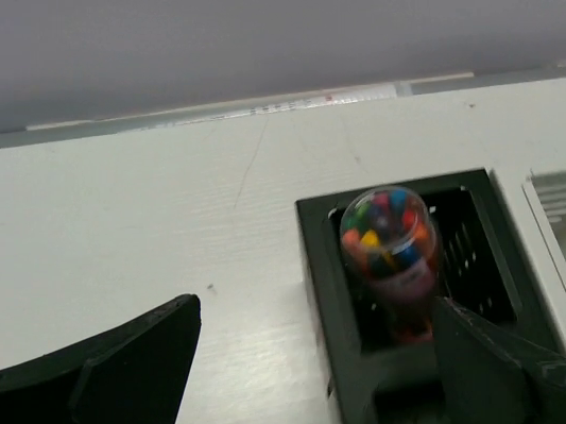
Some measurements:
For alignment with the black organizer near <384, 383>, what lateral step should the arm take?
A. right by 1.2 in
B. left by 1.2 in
A
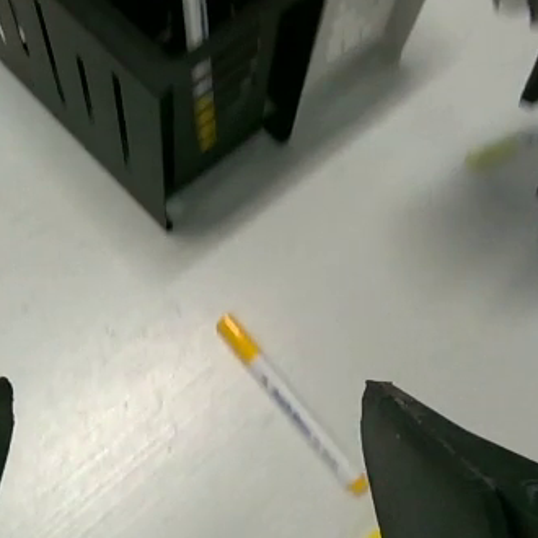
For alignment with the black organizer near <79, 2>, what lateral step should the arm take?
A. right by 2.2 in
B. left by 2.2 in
B
